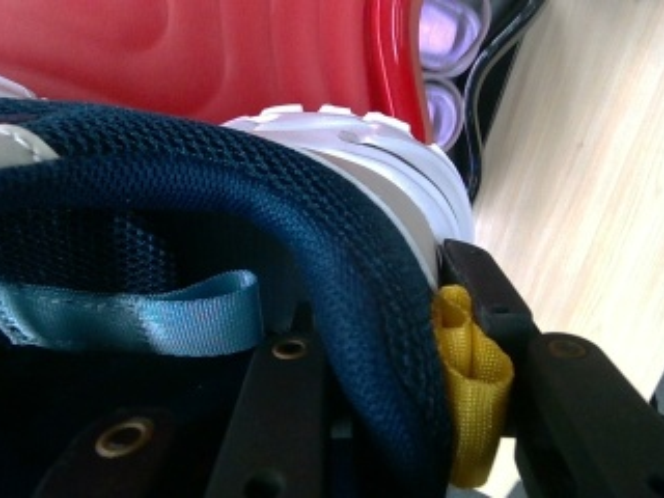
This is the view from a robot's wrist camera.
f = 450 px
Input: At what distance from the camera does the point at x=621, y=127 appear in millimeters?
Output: It's about 403 mm away.
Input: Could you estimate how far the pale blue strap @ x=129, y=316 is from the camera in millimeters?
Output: Maybe 91 mm.
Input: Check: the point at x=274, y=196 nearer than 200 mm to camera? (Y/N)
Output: Y
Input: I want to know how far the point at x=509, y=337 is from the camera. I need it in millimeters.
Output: Approximately 77 mm.
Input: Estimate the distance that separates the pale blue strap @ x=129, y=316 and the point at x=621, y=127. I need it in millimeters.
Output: About 458 mm apart.
